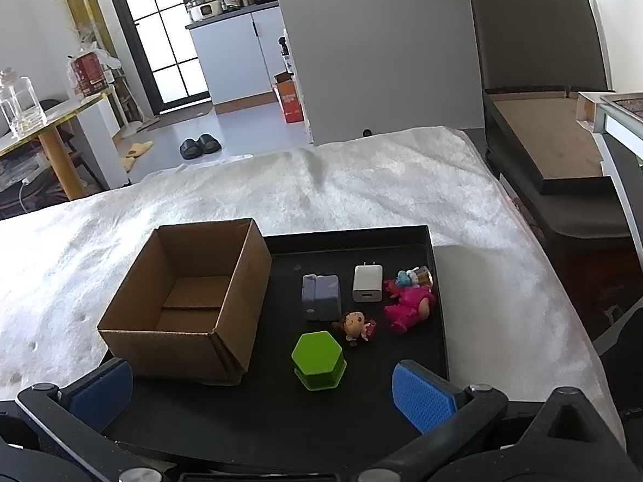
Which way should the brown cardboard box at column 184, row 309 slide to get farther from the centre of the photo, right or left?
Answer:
left
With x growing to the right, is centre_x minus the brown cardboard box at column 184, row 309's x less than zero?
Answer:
no
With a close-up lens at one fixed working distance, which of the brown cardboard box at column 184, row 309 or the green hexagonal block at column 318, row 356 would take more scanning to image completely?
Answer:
the brown cardboard box
